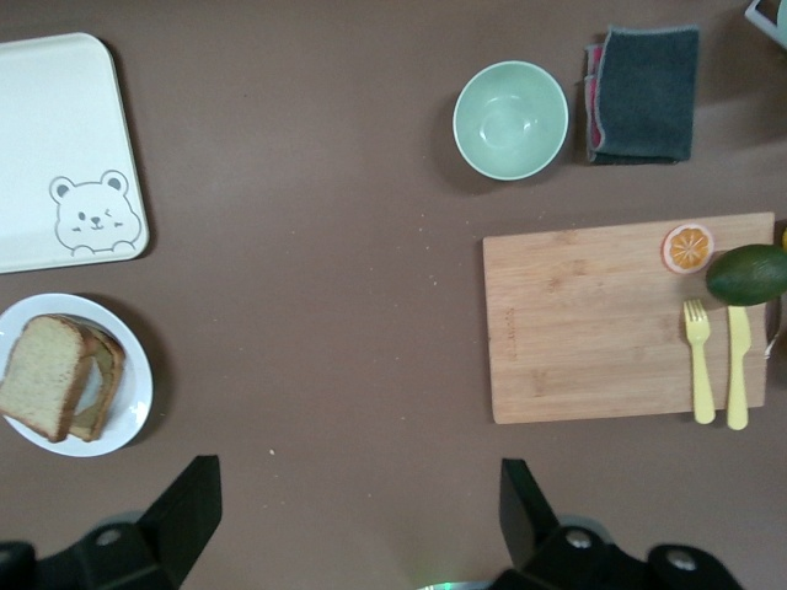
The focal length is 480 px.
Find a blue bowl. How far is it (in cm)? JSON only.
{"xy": [512, 107], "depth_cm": 52.6}
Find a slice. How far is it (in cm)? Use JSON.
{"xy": [47, 369], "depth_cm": 58.3}
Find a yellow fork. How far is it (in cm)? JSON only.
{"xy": [697, 326], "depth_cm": 55.3}
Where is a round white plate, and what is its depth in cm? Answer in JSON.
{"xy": [129, 411], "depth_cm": 63.0}
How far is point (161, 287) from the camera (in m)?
0.618
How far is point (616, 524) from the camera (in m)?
0.636
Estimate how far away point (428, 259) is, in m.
0.586
